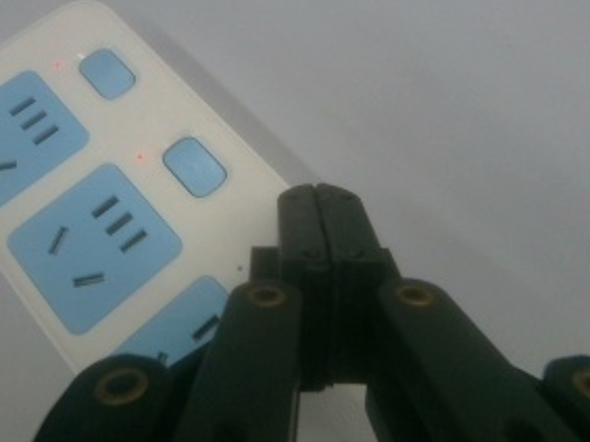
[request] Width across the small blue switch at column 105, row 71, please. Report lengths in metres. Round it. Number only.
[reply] 0.01
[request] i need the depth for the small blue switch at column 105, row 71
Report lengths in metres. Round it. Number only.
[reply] 0.14
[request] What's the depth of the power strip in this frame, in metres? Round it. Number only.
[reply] 0.12
